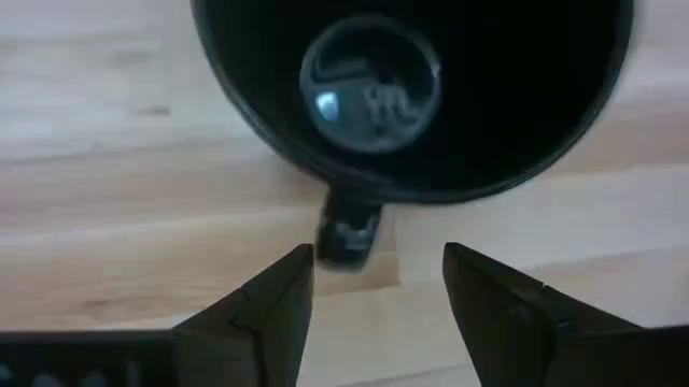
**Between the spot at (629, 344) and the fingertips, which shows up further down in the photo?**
The spot at (629, 344)

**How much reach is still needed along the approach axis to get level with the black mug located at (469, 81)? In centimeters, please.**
6.0 cm

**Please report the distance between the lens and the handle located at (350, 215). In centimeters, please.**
10.7 cm

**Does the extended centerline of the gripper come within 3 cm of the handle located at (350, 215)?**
Yep

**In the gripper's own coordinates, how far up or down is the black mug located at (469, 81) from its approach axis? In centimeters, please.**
5.0 cm up

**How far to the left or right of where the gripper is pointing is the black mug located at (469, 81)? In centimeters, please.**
4.2 cm to the right

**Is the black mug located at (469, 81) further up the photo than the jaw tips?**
Yep

